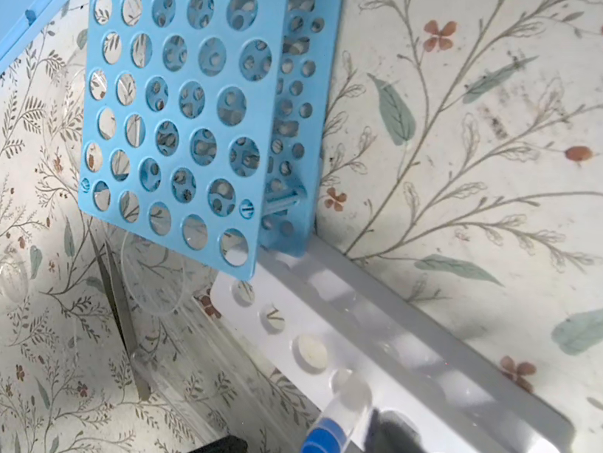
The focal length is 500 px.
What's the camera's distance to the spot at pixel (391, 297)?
10.4 in or so.
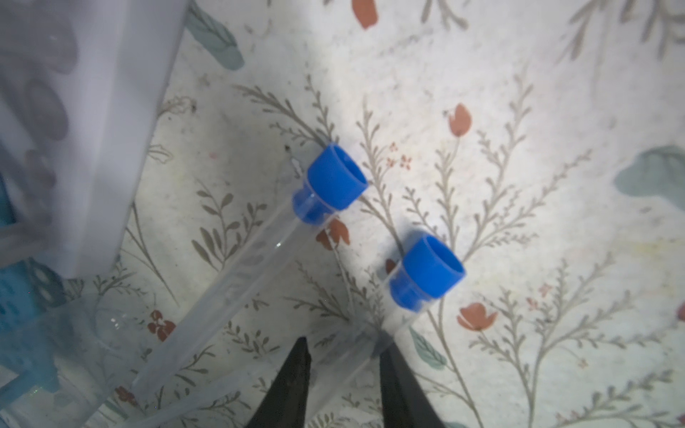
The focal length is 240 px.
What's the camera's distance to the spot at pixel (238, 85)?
2.9 in or so.
